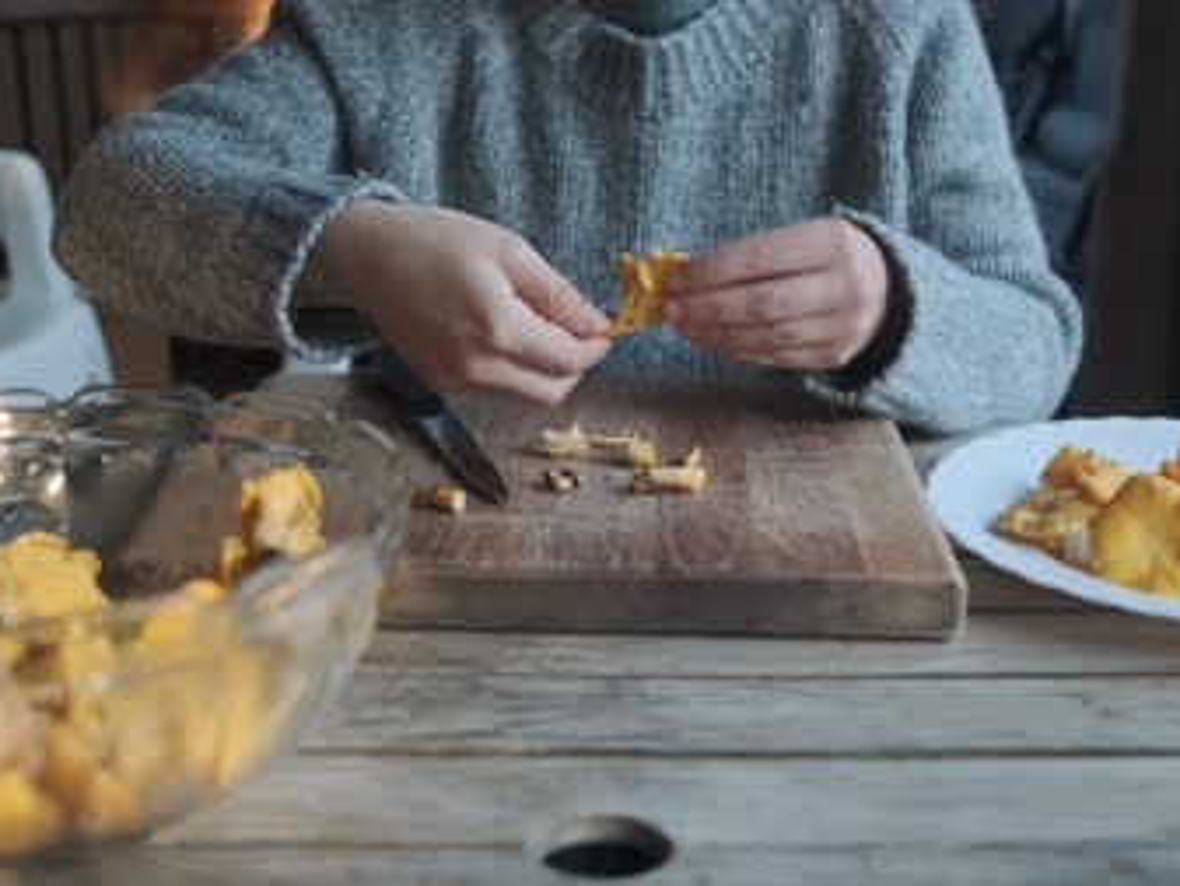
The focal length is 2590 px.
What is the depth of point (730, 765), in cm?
106.6
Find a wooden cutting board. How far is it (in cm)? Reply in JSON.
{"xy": [677, 555], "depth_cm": 121.1}
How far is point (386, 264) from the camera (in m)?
1.367
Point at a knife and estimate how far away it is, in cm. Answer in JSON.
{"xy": [435, 425], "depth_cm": 137.2}
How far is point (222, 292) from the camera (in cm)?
143.8
